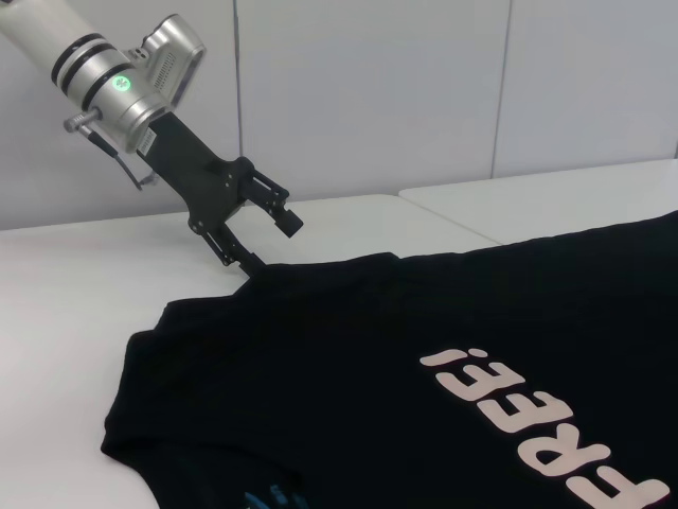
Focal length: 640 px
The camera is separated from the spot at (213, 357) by 44.4 cm.
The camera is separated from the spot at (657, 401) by 41.4 cm.
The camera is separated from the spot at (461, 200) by 87.9 cm.
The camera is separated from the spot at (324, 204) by 84.9 cm.
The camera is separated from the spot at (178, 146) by 54.4 cm.
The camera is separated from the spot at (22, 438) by 36.6 cm.
